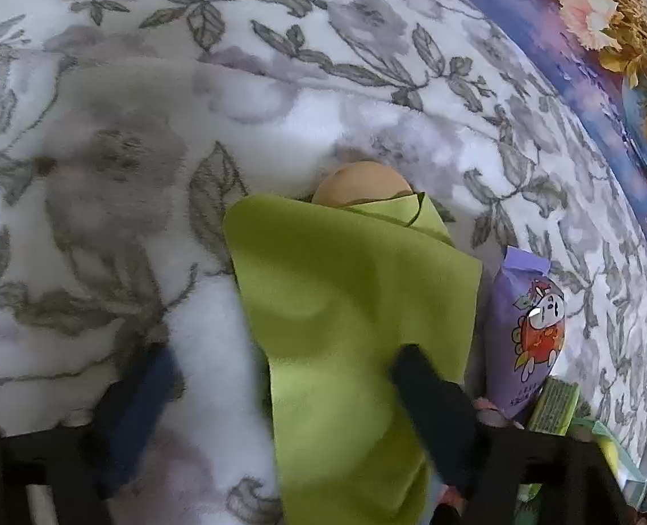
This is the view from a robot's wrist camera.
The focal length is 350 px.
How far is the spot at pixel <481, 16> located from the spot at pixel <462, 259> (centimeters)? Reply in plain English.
~28.7 cm
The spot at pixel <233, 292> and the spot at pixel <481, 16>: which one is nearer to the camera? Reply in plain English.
I'd say the spot at pixel <233, 292>.
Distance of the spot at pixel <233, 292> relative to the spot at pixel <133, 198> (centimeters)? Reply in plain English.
About 5.4 cm.
